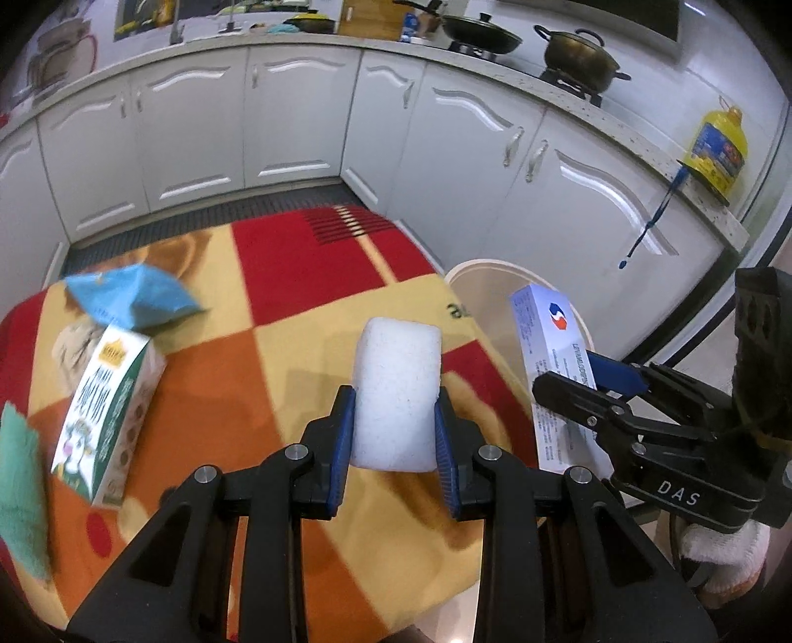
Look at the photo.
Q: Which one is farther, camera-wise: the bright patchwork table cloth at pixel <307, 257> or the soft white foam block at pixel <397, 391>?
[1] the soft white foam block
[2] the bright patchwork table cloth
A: 2
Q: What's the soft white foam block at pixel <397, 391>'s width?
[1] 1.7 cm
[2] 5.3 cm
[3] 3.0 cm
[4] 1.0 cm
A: 3
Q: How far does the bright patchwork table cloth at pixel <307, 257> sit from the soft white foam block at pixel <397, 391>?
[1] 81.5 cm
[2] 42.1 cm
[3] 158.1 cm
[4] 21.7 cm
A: 4
